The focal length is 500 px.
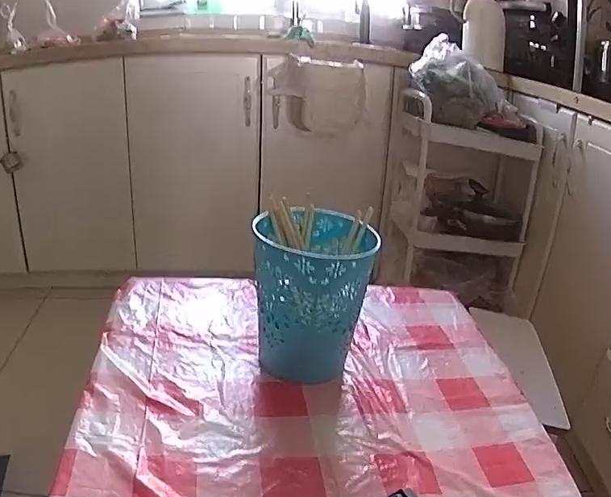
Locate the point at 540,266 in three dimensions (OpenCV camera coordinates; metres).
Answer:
(0.646, 0.017, 1.250)

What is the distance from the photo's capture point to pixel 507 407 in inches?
20.44

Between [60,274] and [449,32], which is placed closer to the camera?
[60,274]

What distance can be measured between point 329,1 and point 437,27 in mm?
427

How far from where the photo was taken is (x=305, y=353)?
19.85 inches

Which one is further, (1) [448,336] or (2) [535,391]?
(2) [535,391]

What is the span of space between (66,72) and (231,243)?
0.70 meters

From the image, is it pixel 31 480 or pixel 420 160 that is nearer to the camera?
pixel 31 480

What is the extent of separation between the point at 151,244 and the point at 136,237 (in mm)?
52

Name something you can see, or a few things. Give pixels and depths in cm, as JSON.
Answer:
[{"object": "worktop", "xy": [311, 475], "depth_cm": 40.0}]

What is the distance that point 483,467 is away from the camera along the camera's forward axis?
0.43 meters

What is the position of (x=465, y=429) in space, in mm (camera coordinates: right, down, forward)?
(176, 177, 480)

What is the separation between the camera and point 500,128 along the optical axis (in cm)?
117.8

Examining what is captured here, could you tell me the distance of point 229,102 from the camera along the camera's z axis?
1.32 meters

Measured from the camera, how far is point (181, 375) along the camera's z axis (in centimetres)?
50.6

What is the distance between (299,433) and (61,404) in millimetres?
796

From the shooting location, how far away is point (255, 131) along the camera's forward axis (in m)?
1.36

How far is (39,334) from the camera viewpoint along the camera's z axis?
4.050 ft
